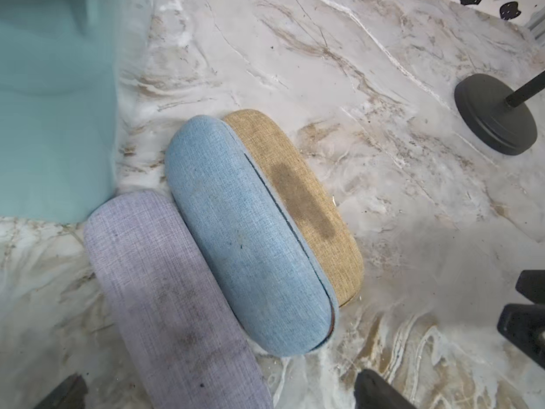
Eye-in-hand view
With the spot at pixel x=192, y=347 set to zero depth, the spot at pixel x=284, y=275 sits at 2.9 cm.
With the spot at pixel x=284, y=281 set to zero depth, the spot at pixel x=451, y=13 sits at 37.2 cm.
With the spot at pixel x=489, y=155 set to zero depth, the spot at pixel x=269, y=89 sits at -11.0 cm.
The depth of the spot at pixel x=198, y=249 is 17.6 cm.
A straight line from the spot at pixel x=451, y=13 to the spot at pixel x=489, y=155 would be 26.4 cm long.
